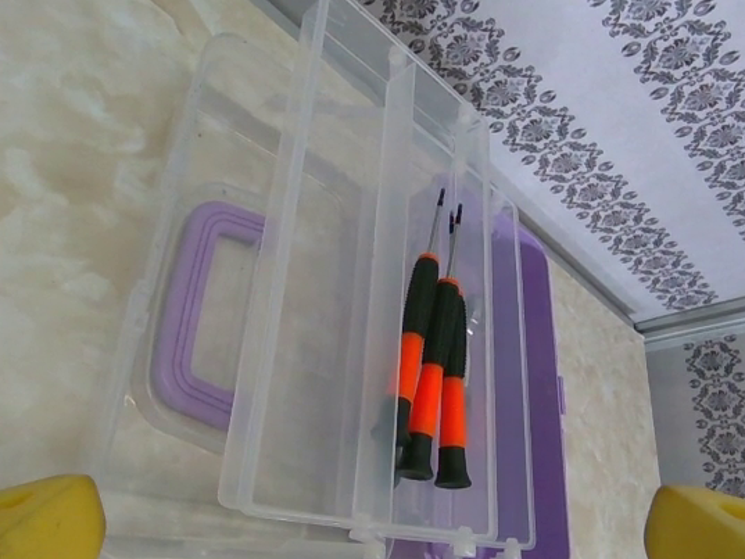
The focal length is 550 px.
From the camera's view, which way should the purple handle located at <215, 221> be slid if it is meant to get closer to the orange-collared screwdriver located at <425, 276> sideways: right or left? right
Which half of the picture (left or right) would you mask so that the purple handle located at <215, 221> disappears? left
